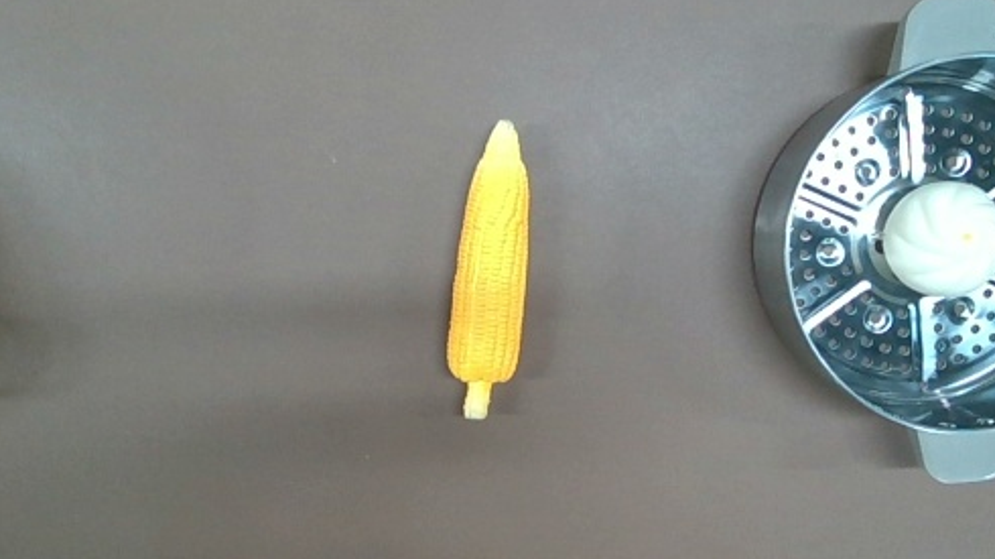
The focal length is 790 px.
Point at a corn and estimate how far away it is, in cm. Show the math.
Location: (484, 344)
Edges: (475, 418), (507, 123)
Span in pixels = √((507 - 475)² + (418 - 123)²) = 297 px
Physical span ≈ 20.7 cm
Depth = focal length · physical span / span in pixels = 790 · 20.7 / 297 = 55.1 cm
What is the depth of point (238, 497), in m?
0.594
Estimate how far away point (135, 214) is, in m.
0.567
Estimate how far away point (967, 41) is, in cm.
47.1
